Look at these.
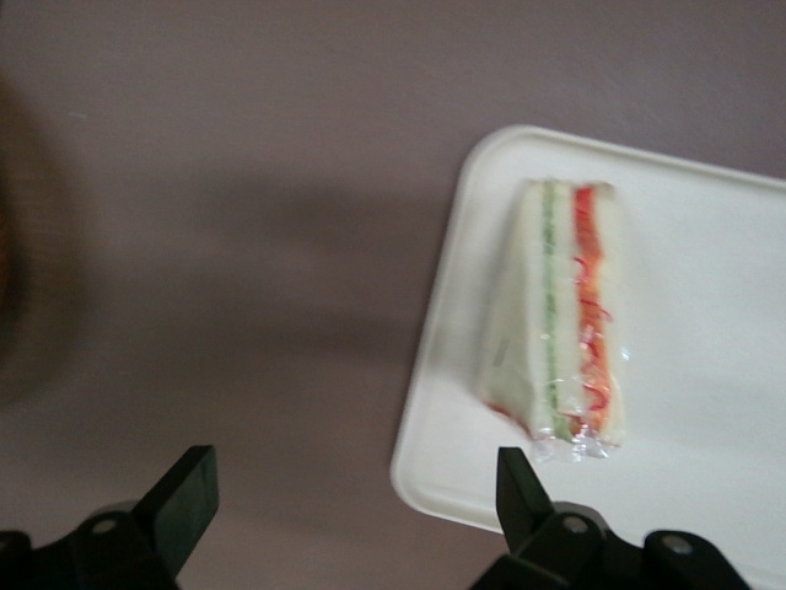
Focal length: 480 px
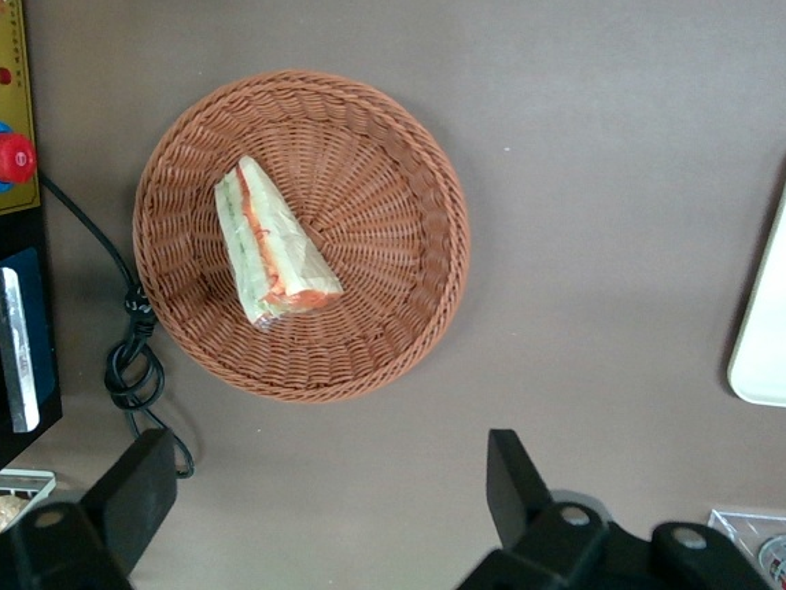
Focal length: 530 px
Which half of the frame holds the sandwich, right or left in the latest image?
Left
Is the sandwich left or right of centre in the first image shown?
Right
